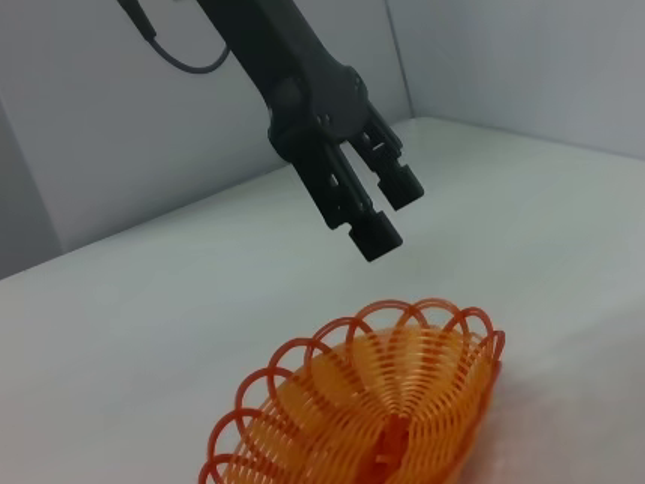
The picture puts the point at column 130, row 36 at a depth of 901 mm.
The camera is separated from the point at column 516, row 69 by 823 mm.
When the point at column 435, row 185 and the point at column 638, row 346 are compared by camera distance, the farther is the point at column 435, row 185.
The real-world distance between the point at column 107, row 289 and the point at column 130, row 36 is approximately 272 mm.
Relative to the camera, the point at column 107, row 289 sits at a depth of 783 mm.
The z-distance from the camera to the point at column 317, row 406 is 479 mm.
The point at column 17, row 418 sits 606 mm from the camera.
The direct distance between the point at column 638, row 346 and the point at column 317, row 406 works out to 170 mm.
